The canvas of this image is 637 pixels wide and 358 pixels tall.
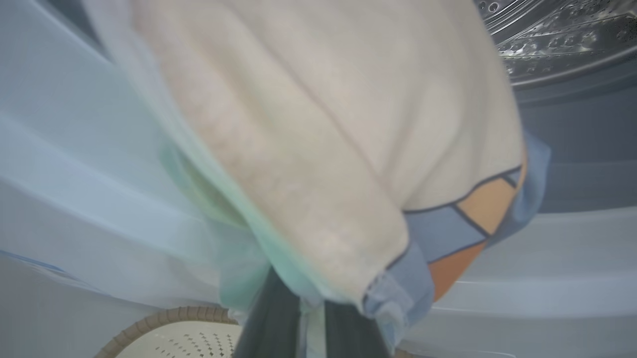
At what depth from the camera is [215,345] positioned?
231 mm

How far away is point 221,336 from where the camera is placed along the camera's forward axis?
0.737 feet

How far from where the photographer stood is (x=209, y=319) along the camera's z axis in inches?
8.30
